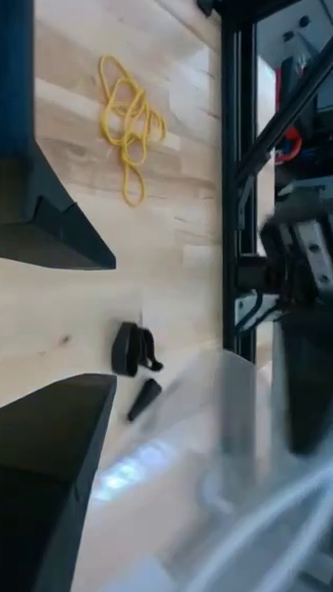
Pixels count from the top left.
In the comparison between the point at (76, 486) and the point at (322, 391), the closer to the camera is the point at (76, 486).
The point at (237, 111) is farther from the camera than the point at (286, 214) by 0.285 meters.
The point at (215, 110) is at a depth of 0.454 meters.
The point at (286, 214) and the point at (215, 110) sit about 0.348 meters from each other.
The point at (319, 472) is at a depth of 0.150 meters.
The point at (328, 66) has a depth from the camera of 0.382 meters.
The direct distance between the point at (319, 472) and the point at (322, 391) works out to 0.039 meters.
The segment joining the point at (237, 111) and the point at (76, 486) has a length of 0.510 meters.
